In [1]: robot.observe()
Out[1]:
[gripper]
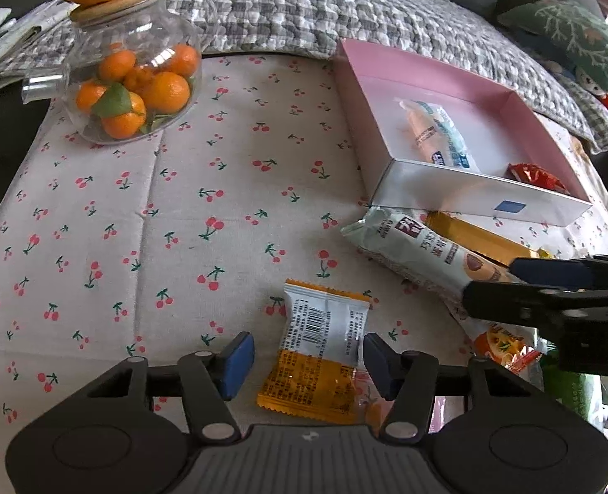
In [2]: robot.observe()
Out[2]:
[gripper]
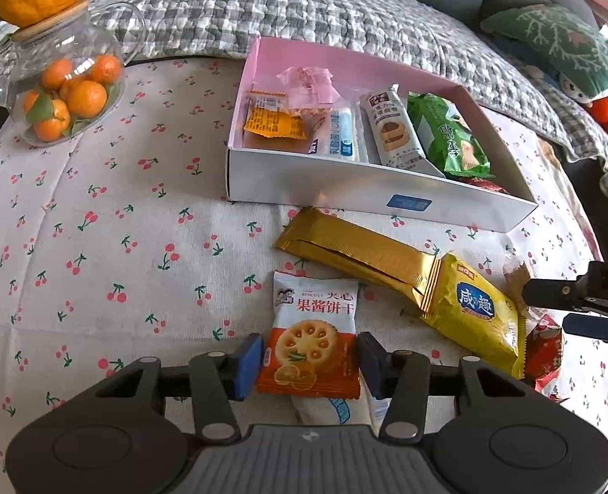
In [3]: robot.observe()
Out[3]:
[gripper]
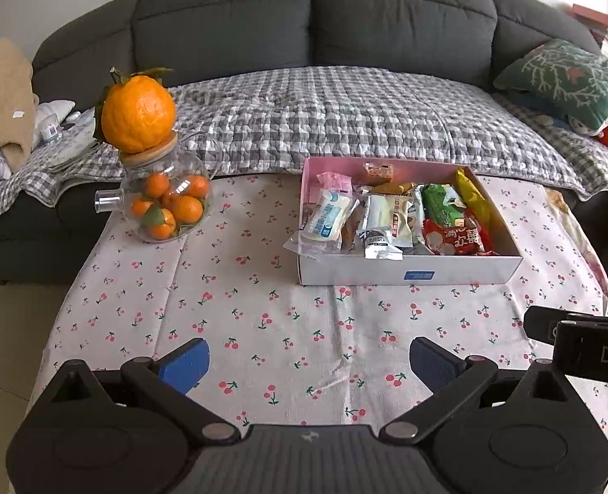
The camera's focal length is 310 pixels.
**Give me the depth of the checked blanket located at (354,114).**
Roughly 47.4cm

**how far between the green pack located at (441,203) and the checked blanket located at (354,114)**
Roughly 22.6cm

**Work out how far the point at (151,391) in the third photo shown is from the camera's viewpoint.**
Roughly 7.1cm

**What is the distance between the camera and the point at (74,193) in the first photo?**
Roughly 19.2cm

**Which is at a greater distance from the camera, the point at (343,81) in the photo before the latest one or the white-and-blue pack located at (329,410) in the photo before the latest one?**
The point at (343,81) in the photo before the latest one

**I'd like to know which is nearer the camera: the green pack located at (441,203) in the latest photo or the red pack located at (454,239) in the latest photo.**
The red pack

